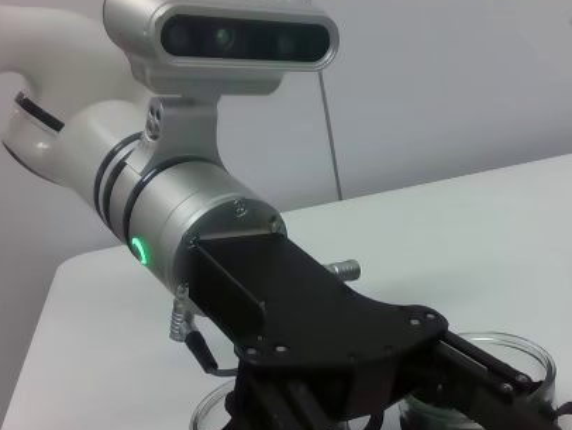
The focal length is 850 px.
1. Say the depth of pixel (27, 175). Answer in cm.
I'd say 77 cm.
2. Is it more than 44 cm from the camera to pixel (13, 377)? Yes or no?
Yes
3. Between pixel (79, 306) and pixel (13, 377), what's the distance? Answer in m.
roughly 0.22 m
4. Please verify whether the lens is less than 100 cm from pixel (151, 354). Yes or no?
Yes
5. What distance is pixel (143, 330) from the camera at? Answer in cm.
Pixel (143, 330) sits about 61 cm away.
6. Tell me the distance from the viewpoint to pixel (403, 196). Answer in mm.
Roughly 765 mm from the viewpoint.
